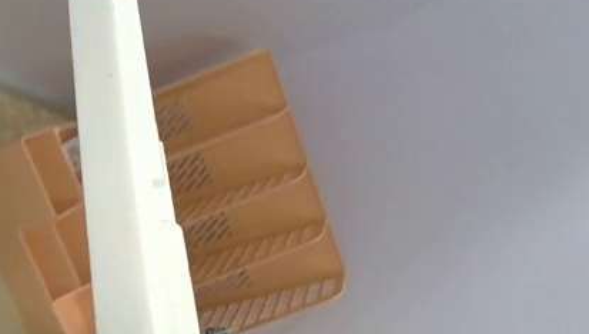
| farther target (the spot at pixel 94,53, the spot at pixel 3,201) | the spot at pixel 3,201 |
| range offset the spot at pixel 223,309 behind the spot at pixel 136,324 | 0.77 m |
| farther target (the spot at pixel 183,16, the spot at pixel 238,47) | the spot at pixel 238,47 |
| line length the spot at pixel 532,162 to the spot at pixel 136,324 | 0.79 m |
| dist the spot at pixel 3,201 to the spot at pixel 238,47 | 0.37 m |
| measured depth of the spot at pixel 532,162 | 0.82 m |
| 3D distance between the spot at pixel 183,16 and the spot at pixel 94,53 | 0.60 m |
